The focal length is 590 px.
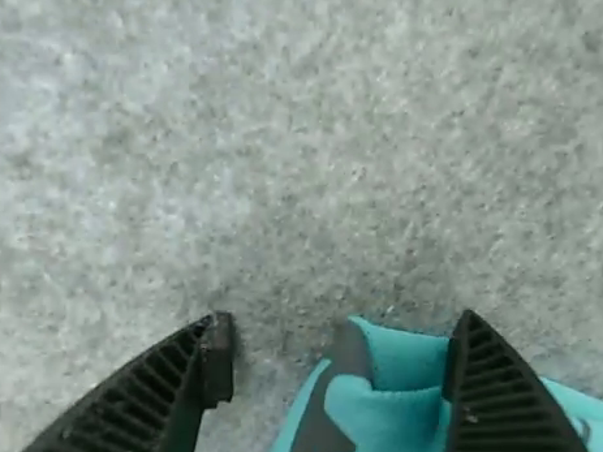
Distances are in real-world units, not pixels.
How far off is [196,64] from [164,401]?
5.9cm

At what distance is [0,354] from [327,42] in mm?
86

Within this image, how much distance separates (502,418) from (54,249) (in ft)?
0.271

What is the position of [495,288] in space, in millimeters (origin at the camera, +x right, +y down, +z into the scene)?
(40, 13, 126)

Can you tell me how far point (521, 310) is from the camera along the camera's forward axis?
12.9cm

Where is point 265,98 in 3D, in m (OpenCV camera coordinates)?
(-0.007, -0.023, 0.109)

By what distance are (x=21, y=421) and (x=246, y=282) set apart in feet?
0.176

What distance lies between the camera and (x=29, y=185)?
0.105 m

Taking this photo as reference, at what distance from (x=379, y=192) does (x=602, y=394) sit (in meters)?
0.070

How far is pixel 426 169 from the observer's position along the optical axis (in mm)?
117

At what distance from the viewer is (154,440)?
0.294 feet

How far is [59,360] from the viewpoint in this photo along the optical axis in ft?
0.375

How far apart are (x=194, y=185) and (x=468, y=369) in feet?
0.193

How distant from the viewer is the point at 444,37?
0.366 feet

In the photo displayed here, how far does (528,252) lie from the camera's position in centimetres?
12.5

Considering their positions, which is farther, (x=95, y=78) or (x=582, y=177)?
(x=582, y=177)

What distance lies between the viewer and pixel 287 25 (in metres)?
0.106

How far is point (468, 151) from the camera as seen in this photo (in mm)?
118

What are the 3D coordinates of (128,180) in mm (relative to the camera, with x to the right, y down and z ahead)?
(-32, -8, 108)
